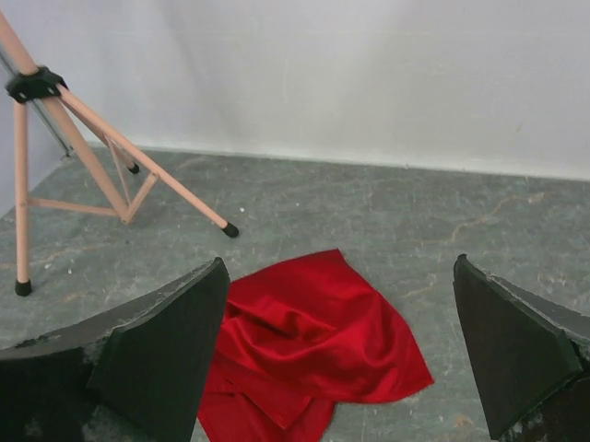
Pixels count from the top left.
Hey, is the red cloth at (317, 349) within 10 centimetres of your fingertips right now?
nope
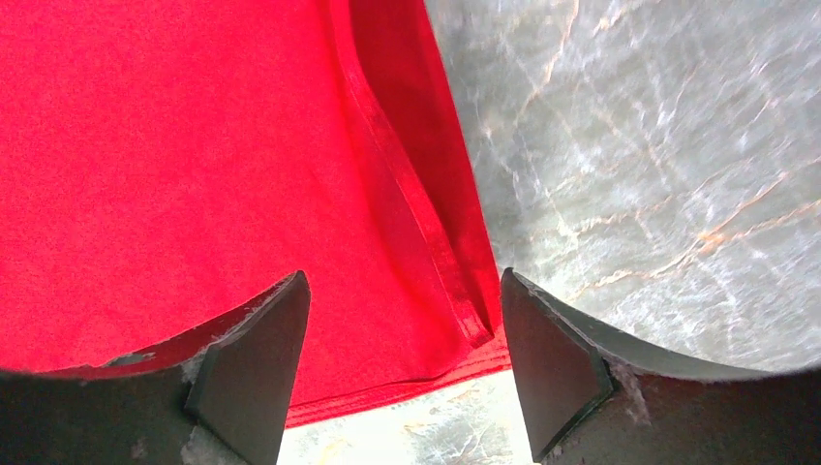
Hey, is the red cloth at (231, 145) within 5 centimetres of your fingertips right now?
nope
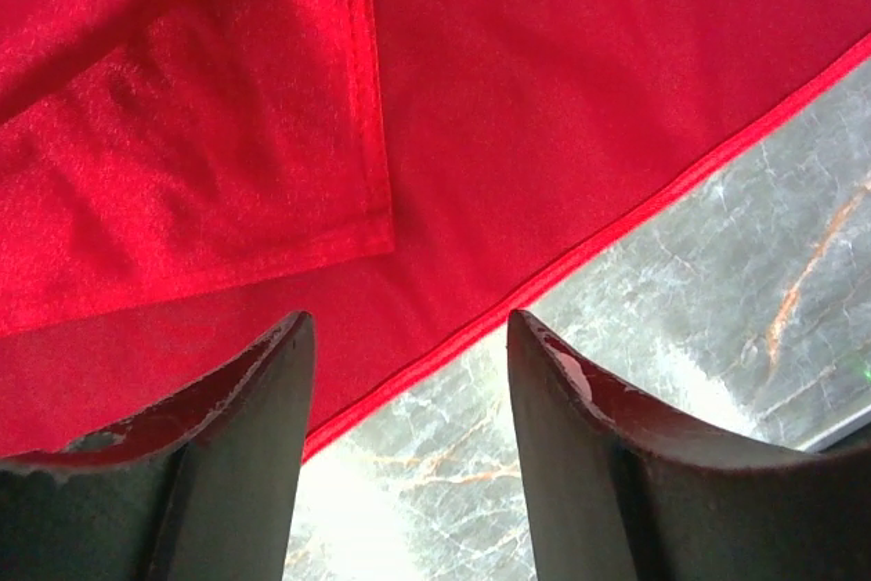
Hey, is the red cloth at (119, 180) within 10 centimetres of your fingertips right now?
yep
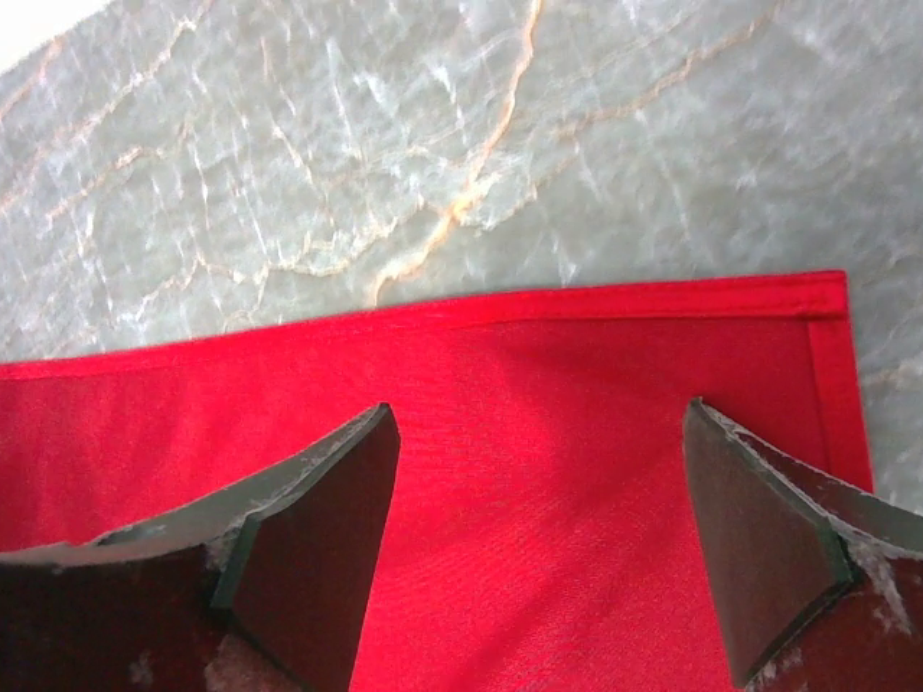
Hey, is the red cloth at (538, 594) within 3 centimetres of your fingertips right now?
nope
